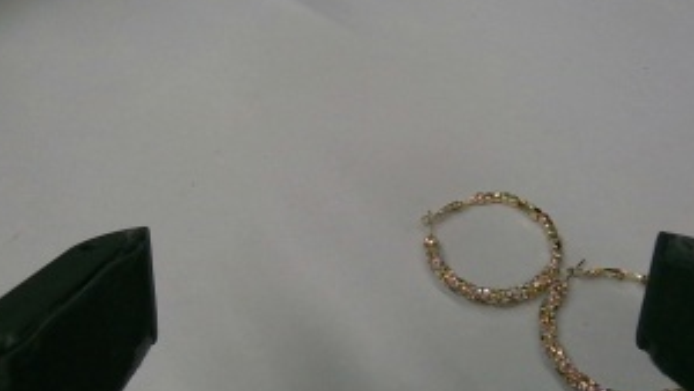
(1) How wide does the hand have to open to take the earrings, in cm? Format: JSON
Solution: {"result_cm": 4.3}
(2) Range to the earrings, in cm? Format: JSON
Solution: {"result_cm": 16.3}
